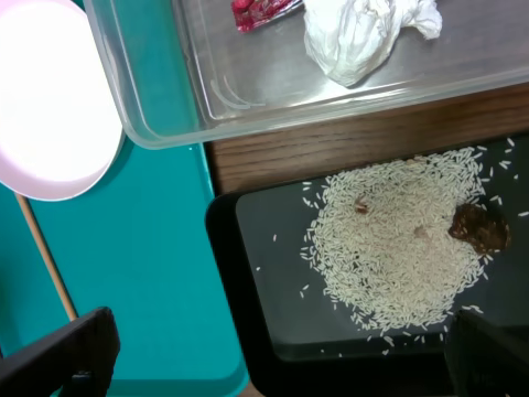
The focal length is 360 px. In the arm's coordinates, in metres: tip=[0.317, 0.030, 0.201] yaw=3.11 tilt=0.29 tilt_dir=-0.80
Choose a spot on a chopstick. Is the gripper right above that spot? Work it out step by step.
Chopstick: pixel (24, 205)
Going straight down, the gripper lands at: (334, 183)
Offset right in the picture ≈ -0.319 m
Offset up in the picture ≈ -0.037 m
Picture right, in the arm's axes = (cos(yaw), sin(yaw)) = (cos(3.11), sin(3.11)) = (-1.000, 0.032)
Picture up, in the arm's axes = (-sin(yaw), cos(yaw)) = (-0.032, -1.000)
Move = offset right × picture right + offset up × picture up = -0.319 × (-1.000, 0.032) + (-0.037) × (-0.032, -1.000) = (0.320, 0.027) m
Goal = tip + move = (0.317, 0.030) + (0.320, 0.027) = (0.637, 0.057) m
Length of the move = √(0.320² + 0.027²) = 0.321 m
Lined up (within 0.02 m)? 0.321 ≥ 0.02, so no
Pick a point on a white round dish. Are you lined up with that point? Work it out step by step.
White round dish: pixel (36, 115)
Going straight down, the gripper lands at: (334, 183)
Offset right in the picture ≈ -0.287 m
Offset up in the picture ≈ 0.055 m
Picture right, in the arm's axes = (cos(yaw), sin(yaw)) = (cos(3.11), sin(3.11)) = (-1.000, 0.032)
Picture up, in the arm's axes = (-sin(yaw), cos(yaw)) = (-0.032, -1.000)
Move = offset right × picture right + offset up × picture up = -0.287 × (-1.000, 0.032) + 0.055 × (-0.032, -1.000) = (0.285, -0.064) m
Goal = tip + move = (0.317, 0.030) + (0.285, -0.064) = (0.602, -0.034) m
Length of the move = √(0.285² + (-0.064)²) = 0.292 m
Lined up (within 0.02 m)? 0.292 ≥ 0.02, so no
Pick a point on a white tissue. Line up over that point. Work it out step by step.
White tissue: pixel (353, 27)
Going straight down, the gripper lands at: (334, 183)
Offset right in the picture ≈ 0.011 m
Offset up in the picture ≈ 0.106 m
Picture right, in the arm's axes = (cos(yaw), sin(yaw)) = (cos(3.11), sin(3.11)) = (-1.000, 0.032)
Picture up, in the arm's axes = (-sin(yaw), cos(yaw)) = (-0.032, -1.000)
Move = offset right × picture right + offset up × picture up = 0.011 × (-1.000, 0.032) + 0.106 × (-0.032, -1.000) = (-0.014, -0.106) m
Goal = tip + move = (0.317, 0.030) + (-0.014, -0.106) = (0.303, -0.076) m
Length of the move = √((-0.014)² + (-0.106)²) = 0.107 m
Lined up before the move (within 0.02 m)? 0.107 ≥ 0.02, so no
